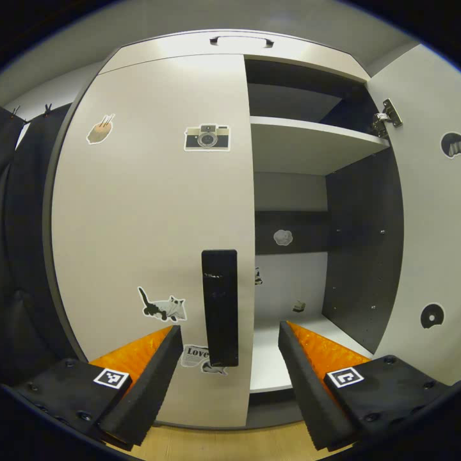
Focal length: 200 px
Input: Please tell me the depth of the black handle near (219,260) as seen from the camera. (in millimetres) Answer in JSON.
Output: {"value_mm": 171}
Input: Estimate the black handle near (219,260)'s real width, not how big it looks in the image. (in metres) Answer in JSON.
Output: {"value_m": 0.03}
